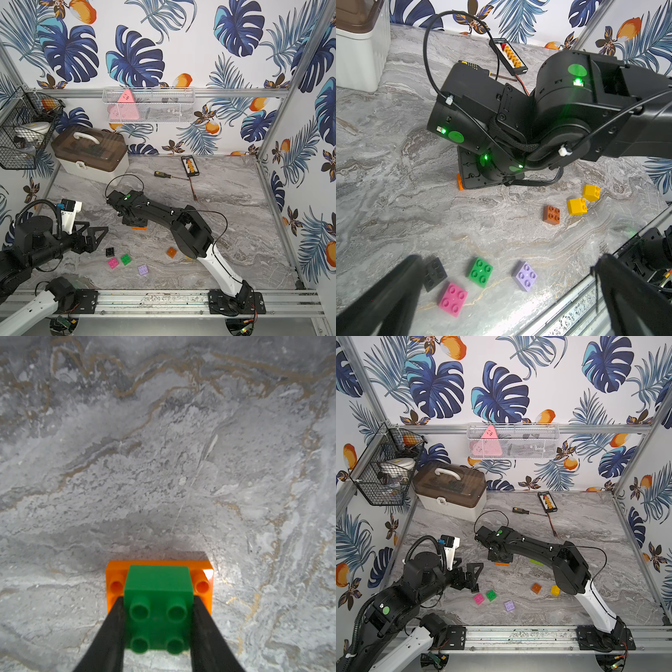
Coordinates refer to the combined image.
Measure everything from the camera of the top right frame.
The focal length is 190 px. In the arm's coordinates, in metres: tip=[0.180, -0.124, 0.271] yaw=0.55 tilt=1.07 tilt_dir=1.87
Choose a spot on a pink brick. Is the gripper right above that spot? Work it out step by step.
Pink brick: at (452, 299)
Spot straight below the gripper: (446, 277)
Error right in the image ≈ 0.014 m
Error up in the image ≈ -0.026 m
Image right, in the arm's axes = (cos(yaw), sin(yaw)) = (cos(0.55), sin(0.55)) = (0.853, 0.523)
Image up, in the arm's axes = (-sin(yaw), cos(yaw)) = (-0.523, 0.853)
Move = error right × image right + error up × image up = 0.014 × (0.853, 0.523) + (-0.026) × (-0.523, 0.853) = (0.026, -0.015) m
Target = tip + move = (0.180, -0.124) + (0.026, -0.015) = (0.206, -0.139) m
Length of the move = √(0.026² + (-0.015)²) = 0.030 m
Lined up (within 0.02 m)? 0.030 ≥ 0.02, so no
